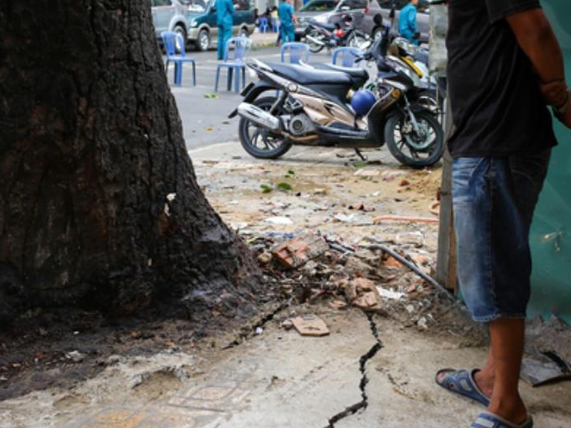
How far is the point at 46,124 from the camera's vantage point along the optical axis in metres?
3.59

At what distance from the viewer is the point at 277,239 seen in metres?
5.16

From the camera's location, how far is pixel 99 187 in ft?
12.3

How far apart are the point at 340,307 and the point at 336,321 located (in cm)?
16

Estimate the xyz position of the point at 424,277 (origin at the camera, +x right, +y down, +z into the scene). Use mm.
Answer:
(688, 315, 4473)

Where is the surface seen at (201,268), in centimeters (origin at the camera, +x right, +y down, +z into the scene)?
(-38, 25, 413)

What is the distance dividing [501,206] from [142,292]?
171cm

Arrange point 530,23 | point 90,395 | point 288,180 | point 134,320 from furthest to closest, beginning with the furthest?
1. point 288,180
2. point 134,320
3. point 90,395
4. point 530,23

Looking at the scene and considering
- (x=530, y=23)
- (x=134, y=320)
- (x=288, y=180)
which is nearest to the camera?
(x=530, y=23)

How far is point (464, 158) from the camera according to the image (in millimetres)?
2940

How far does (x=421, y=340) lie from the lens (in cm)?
395

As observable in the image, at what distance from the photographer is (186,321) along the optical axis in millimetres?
3977

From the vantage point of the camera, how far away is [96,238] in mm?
3782

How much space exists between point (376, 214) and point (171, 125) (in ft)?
10.2

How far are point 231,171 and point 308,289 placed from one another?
15.1ft

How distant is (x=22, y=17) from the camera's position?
3.47 metres

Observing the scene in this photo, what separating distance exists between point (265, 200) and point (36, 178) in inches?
155

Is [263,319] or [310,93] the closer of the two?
[263,319]

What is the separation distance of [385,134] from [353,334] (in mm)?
5325

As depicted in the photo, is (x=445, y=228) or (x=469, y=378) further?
(x=445, y=228)

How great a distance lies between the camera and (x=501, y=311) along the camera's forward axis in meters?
2.94

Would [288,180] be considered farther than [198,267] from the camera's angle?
Yes

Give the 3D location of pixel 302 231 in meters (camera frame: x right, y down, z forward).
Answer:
(0.11, 0.11, 5.88)
